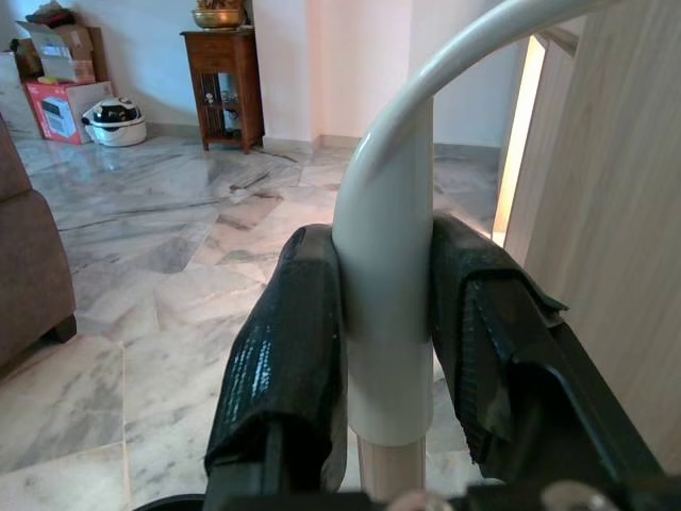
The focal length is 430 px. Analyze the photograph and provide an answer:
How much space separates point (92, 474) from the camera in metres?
0.865

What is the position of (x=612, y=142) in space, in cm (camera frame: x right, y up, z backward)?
(33.2, 13.3, -52.7)

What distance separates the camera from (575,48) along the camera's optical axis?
526mm

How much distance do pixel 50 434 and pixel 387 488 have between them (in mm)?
1114

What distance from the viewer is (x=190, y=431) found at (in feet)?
3.077

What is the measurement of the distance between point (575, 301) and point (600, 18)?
0.373 m

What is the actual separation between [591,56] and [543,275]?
0.970 ft

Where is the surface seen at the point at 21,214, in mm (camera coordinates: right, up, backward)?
(-704, 80, -952)

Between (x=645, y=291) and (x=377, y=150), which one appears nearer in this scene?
(x=377, y=150)

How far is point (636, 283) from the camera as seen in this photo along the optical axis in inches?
23.24

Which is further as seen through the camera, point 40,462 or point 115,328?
point 115,328

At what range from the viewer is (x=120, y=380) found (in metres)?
1.072

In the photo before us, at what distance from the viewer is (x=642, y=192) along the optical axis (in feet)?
1.766

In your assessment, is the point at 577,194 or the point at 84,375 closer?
the point at 577,194

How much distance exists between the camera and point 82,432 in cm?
94.7

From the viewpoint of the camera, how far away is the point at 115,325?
1.250 meters

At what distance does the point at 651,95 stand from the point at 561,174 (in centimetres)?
12.5

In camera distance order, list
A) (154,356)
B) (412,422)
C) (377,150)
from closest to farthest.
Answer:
(377,150) < (412,422) < (154,356)

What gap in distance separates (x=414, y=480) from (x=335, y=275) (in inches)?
2.67

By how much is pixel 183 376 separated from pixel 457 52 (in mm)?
1145

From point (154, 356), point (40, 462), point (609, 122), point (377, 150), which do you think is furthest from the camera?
point (154, 356)

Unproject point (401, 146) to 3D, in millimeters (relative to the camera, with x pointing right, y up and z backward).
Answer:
(10, 17, -71)

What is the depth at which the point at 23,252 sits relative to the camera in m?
0.972
